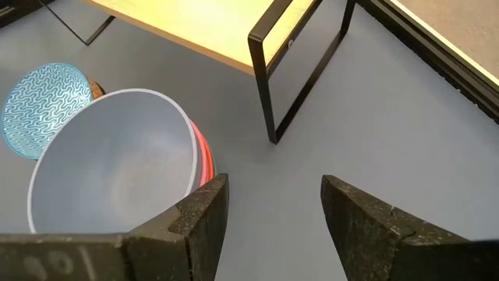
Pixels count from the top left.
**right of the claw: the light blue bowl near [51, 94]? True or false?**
false

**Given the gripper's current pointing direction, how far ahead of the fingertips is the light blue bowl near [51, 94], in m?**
0.201

